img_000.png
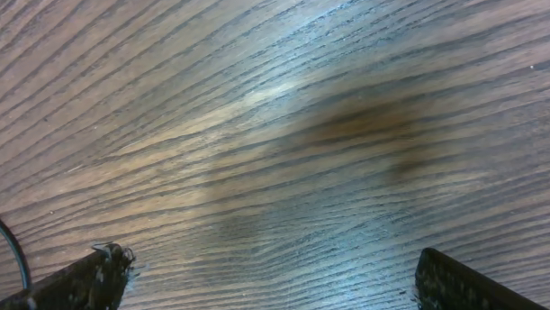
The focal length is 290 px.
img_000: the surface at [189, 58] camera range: 13.9 cm
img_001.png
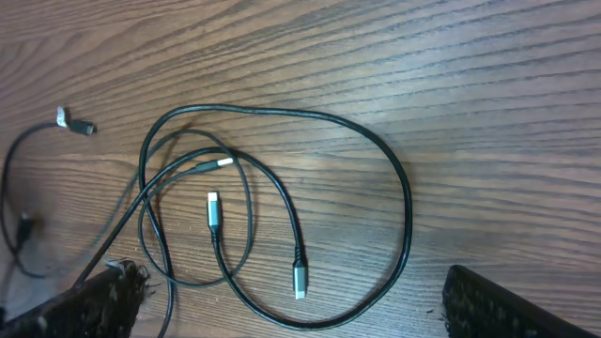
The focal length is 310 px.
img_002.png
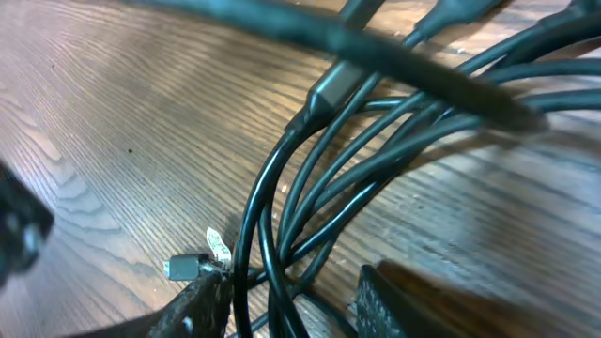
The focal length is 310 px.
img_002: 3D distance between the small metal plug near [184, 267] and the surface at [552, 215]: 14.6 cm
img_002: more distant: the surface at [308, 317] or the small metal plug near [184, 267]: the small metal plug near [184, 267]
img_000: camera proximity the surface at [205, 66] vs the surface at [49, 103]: the surface at [205, 66]
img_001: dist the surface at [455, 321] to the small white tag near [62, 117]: 36.1 cm
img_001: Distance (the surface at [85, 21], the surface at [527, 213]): 39.7 cm
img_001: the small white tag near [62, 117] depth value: 29.8 cm
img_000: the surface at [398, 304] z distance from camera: 14.3 cm
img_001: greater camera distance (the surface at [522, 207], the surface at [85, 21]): the surface at [85, 21]
